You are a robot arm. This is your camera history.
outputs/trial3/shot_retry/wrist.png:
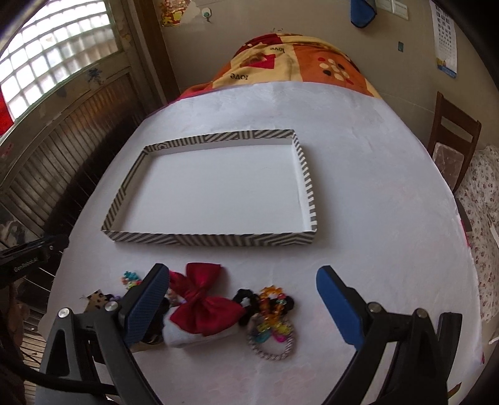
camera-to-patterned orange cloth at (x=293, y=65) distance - 44 centimetres
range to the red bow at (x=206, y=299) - 18 centimetres
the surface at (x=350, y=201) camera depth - 27 centimetres
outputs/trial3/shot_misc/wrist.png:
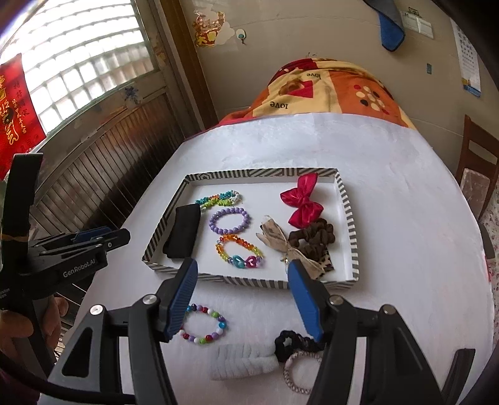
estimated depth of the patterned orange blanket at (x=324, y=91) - 46 centimetres
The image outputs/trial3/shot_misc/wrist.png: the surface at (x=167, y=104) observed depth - 62 centimetres
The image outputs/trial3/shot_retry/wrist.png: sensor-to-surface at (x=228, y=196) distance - 30 centimetres
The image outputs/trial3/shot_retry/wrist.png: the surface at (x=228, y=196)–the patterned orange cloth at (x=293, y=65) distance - 49 centimetres
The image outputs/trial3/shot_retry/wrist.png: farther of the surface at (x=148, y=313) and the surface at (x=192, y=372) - the surface at (x=192, y=372)
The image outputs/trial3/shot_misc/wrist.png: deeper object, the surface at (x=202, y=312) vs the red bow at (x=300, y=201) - the red bow at (x=300, y=201)
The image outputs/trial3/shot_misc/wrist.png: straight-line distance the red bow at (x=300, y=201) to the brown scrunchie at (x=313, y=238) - 8 centimetres
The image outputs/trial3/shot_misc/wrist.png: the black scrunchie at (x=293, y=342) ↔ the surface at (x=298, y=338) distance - 1 centimetre
